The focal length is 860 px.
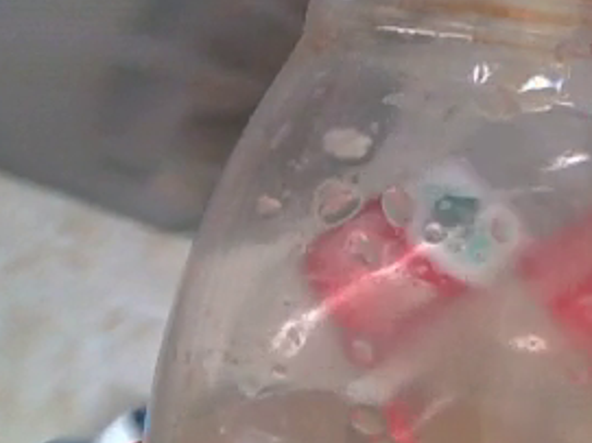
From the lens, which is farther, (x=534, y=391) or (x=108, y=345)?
(x=108, y=345)

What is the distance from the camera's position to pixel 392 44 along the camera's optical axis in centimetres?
7.1

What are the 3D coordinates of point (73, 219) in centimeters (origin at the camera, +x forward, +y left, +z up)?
(56.0, 13.8, 0.2)

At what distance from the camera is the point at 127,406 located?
1.524ft

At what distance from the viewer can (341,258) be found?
0.068m

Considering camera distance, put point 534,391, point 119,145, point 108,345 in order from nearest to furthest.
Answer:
1. point 534,391
2. point 119,145
3. point 108,345

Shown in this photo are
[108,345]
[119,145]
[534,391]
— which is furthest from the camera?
[108,345]

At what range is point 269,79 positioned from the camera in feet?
1.219

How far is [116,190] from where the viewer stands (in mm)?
374

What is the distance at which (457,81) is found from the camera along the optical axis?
0.068 metres

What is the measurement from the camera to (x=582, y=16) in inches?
2.59

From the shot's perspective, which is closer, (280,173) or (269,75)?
(280,173)

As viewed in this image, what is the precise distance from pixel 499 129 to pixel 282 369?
0.025 metres

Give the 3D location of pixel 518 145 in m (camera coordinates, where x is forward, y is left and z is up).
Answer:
(0.066, -0.017, 0.006)

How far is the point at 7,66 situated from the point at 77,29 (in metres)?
0.026

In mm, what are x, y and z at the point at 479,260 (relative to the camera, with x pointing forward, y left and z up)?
(64, -14, -3)

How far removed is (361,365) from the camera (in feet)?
0.213

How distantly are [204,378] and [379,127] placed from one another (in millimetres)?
25

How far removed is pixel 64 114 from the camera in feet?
1.080
